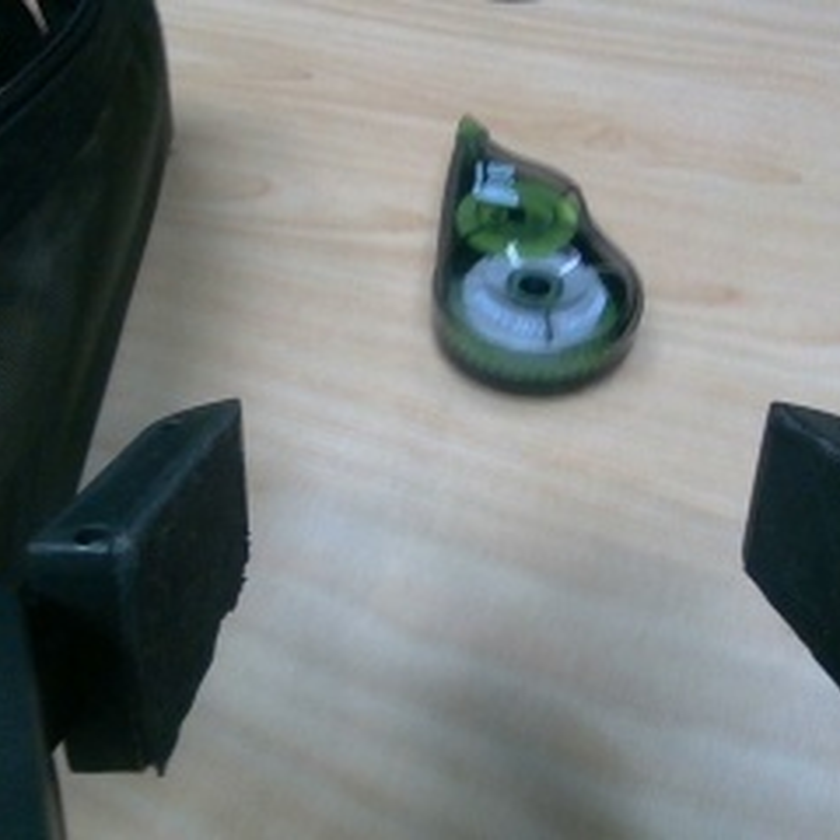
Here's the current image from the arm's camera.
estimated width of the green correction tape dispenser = 4.7 centimetres
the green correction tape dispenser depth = 17.3 centimetres
